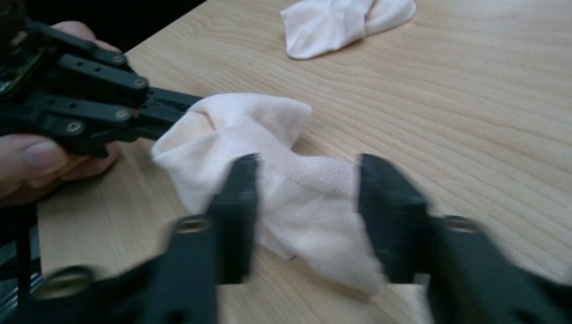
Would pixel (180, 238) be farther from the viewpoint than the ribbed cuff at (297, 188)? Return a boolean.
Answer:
false
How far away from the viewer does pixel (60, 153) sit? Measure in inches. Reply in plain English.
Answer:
Roughly 5.8 inches.
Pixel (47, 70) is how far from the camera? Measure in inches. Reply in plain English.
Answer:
Maybe 6.2 inches.
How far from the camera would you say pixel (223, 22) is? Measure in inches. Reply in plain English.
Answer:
I'd say 14.1 inches.
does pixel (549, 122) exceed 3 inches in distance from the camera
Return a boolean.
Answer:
true
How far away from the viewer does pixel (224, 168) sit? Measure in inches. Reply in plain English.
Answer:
The depth is 5.2 inches.
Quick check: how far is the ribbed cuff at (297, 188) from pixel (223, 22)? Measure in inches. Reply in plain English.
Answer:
Best guess: 12.3 inches.
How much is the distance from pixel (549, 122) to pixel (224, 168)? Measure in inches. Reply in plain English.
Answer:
Somewhere around 6.3 inches.
